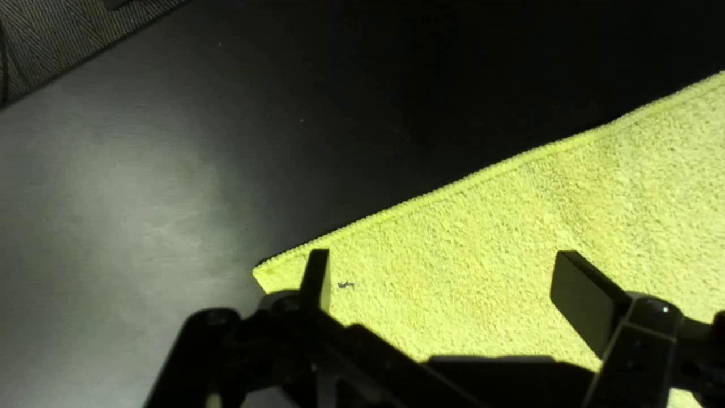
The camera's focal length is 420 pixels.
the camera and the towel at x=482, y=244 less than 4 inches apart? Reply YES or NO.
NO.

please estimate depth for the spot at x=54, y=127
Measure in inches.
Its depth is about 7.9 inches.

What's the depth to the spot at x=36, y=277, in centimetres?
About 24.2 centimetres from the camera.

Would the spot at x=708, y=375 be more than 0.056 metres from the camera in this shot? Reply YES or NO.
YES.

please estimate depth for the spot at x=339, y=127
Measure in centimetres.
Maybe 20.5 centimetres.

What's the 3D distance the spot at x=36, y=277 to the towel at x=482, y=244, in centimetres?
That's roughly 25.9 centimetres.

